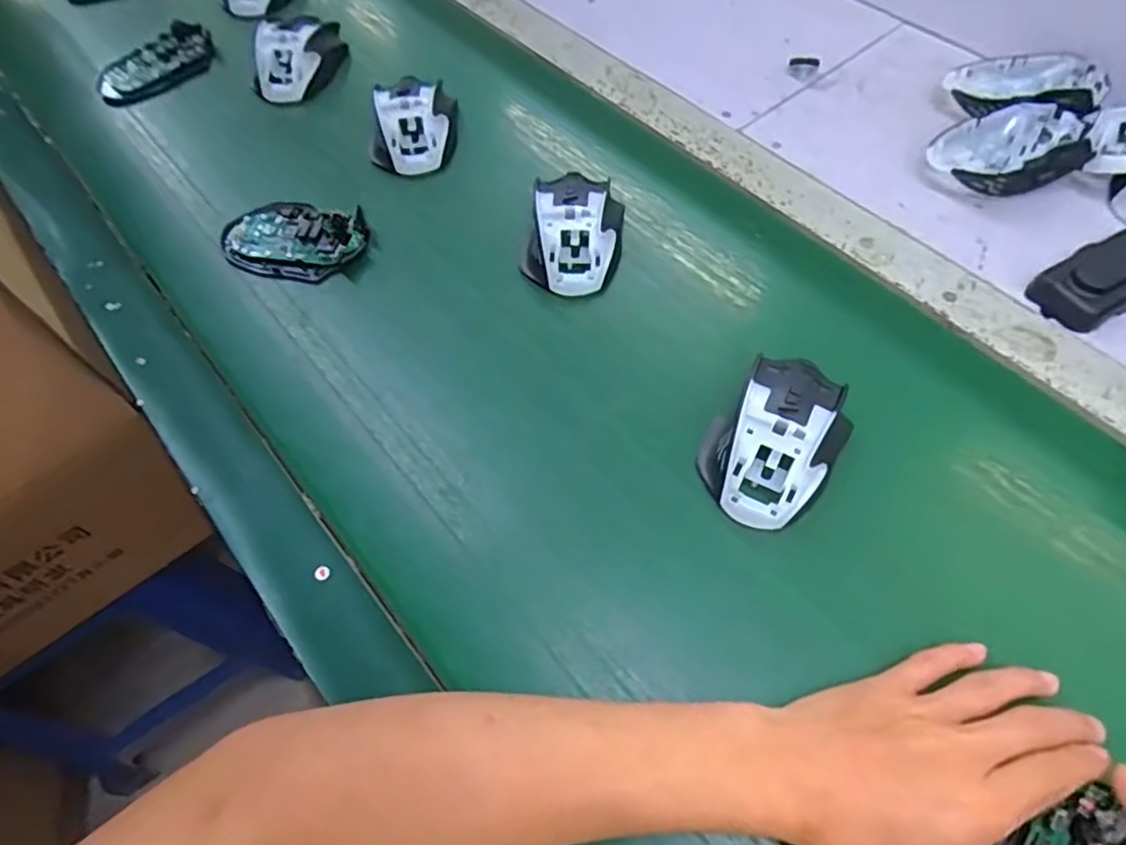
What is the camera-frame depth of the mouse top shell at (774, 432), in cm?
39.8
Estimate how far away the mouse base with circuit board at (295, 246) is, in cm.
50.5
